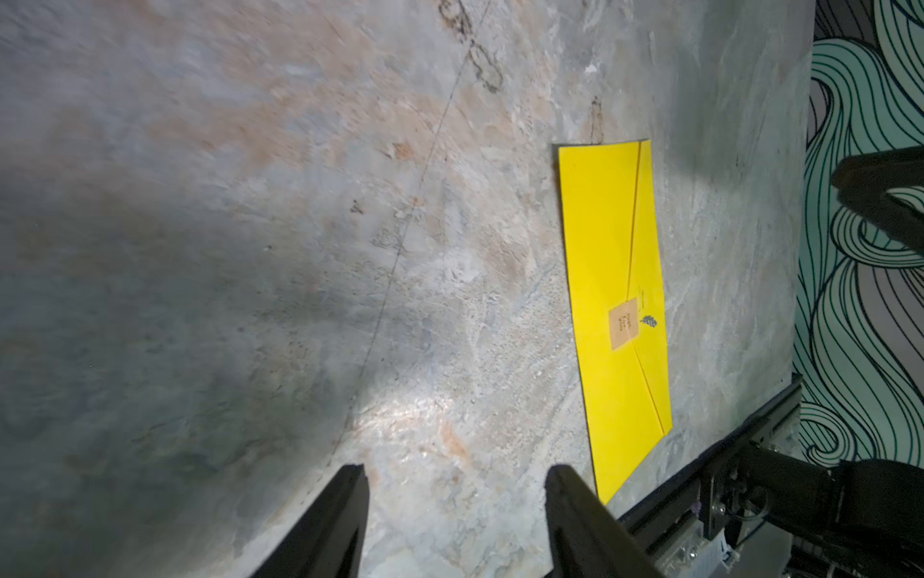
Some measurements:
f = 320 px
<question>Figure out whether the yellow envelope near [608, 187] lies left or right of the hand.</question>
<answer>Right, no doubt.</answer>
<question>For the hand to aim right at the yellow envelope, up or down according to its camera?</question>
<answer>Move the hand up.</answer>
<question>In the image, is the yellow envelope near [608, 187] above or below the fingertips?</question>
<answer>In the image, the yellow envelope near [608, 187] is above the fingertips.</answer>
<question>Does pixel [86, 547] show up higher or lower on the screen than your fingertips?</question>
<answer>In the 2D image, pixel [86, 547] appears lower than the fingertips.</answer>
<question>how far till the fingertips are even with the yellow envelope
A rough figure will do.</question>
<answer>Something like 0.15m.</answer>
